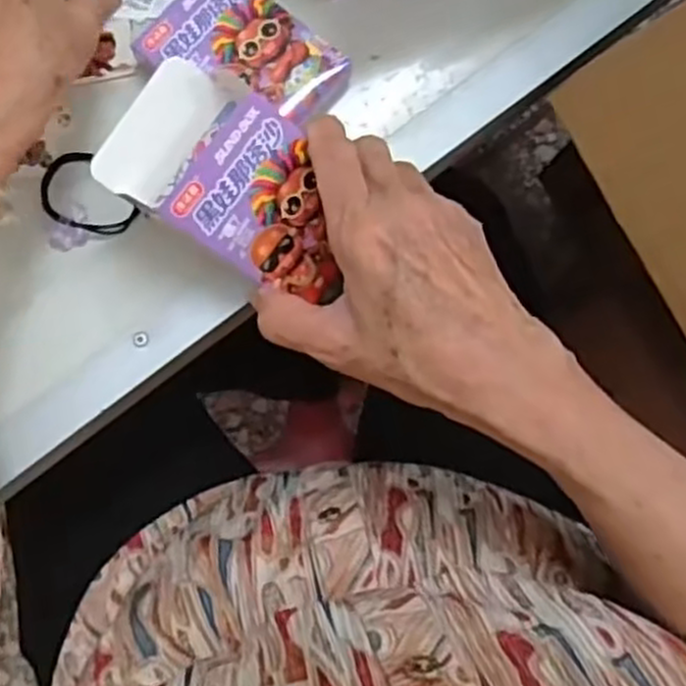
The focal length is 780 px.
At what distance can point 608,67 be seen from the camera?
15.25 inches

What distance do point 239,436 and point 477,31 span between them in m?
0.705

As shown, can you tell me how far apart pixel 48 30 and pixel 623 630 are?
0.325 m

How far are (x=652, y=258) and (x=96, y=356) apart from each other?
28.2cm

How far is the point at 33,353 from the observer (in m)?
0.376

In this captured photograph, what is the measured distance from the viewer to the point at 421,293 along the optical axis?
304 millimetres

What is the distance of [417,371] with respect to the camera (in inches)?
11.96

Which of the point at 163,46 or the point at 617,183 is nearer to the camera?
the point at 163,46

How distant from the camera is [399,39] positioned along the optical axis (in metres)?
0.397

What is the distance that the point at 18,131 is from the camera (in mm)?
300

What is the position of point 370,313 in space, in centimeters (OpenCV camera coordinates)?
(1.0, -1.4, 31.2)

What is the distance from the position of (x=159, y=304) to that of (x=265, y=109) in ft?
0.404

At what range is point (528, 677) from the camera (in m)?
0.287

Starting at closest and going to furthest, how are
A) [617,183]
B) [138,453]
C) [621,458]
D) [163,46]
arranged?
[621,458] < [163,46] < [617,183] < [138,453]

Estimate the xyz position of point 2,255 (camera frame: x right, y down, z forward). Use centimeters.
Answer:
(-17.2, -4.5, 37.3)

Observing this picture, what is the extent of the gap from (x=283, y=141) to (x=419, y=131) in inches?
3.81

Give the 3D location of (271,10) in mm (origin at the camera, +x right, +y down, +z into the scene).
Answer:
(-36, -169, 369)

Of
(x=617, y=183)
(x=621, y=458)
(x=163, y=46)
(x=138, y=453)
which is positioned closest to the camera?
(x=621, y=458)

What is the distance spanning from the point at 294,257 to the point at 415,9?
0.525ft

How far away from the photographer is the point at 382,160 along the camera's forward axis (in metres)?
0.337

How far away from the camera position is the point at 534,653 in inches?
11.74

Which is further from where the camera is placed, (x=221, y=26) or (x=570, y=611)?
(x=221, y=26)

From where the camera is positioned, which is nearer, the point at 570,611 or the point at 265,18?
the point at 570,611
